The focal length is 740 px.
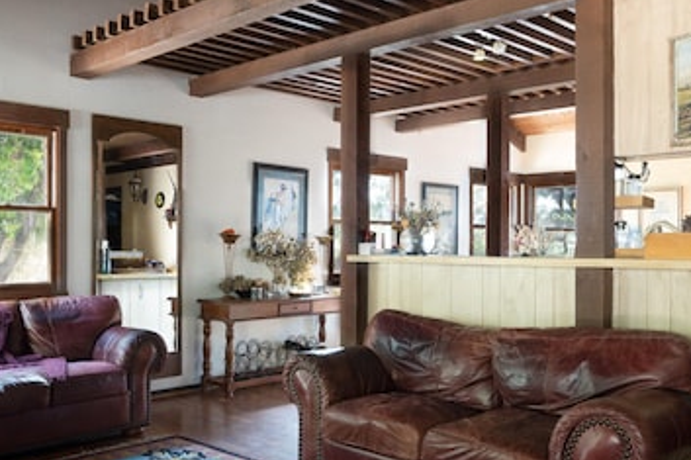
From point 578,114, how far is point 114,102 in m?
3.63

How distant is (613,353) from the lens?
11.6ft

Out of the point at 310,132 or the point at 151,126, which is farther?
the point at 310,132

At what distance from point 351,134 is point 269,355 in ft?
9.02

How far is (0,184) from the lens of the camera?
5245 millimetres

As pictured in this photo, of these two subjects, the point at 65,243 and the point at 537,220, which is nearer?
the point at 65,243

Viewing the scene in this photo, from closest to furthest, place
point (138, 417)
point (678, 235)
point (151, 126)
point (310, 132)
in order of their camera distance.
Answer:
1. point (678, 235)
2. point (138, 417)
3. point (151, 126)
4. point (310, 132)

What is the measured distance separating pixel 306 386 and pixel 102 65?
2941mm

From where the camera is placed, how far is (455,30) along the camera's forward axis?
480cm

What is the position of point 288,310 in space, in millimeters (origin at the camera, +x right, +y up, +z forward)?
(-519, -728, 6670)

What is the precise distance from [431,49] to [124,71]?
2499mm

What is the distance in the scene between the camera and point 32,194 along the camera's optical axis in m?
5.44

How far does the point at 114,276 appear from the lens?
5.98 meters

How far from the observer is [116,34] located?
17.1 ft

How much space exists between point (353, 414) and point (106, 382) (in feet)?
6.01

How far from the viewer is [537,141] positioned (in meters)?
11.2

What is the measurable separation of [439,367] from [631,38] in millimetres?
1949

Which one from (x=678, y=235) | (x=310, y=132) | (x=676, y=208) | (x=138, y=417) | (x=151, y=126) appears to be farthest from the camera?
(x=676, y=208)

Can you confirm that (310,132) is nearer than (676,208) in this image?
Yes

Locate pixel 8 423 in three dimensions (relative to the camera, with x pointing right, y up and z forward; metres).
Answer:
(-1.96, -1.13, 4.10)

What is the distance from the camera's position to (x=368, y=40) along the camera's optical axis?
203 inches

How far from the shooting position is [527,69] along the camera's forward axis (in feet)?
22.7

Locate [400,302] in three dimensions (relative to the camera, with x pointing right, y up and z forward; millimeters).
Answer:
(355, -485, 4981)
